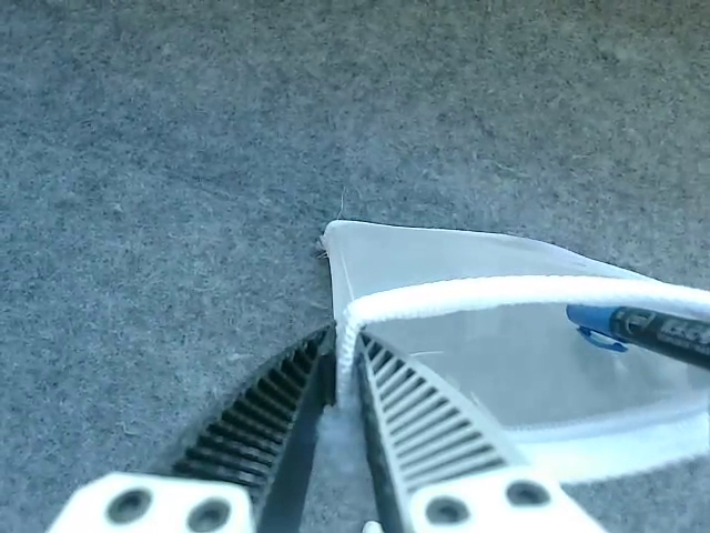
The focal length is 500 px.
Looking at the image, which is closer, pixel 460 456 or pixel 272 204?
pixel 460 456

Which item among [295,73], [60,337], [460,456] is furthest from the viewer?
[295,73]

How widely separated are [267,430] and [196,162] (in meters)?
0.256

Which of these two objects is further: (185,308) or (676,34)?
(676,34)

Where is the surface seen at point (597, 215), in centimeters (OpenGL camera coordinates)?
(15.7, 3.4, -32.9)

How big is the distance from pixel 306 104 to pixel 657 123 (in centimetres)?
24.0

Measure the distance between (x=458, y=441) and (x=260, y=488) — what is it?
36 mm

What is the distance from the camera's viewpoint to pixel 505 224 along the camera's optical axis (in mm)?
323

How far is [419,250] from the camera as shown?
0.311 meters

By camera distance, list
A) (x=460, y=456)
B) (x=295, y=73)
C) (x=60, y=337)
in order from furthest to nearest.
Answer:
1. (x=295, y=73)
2. (x=60, y=337)
3. (x=460, y=456)

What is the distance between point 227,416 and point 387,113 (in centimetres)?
27.3

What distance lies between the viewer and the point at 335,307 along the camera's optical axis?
11.89 inches

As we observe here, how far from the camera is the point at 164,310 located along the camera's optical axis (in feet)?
0.972

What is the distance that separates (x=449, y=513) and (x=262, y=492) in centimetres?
2.9

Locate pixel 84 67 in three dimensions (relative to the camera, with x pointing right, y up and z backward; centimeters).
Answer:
(-17.5, 12.9, -32.2)

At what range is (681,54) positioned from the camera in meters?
0.358

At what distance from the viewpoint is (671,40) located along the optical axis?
0.360 meters

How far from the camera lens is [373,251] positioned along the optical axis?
0.308 m

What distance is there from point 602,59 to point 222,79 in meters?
0.262

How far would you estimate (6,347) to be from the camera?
0.934 feet

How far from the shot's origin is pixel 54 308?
0.956 ft

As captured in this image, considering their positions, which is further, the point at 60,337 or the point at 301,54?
the point at 301,54

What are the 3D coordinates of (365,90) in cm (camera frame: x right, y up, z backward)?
(0.5, 11.8, -33.4)
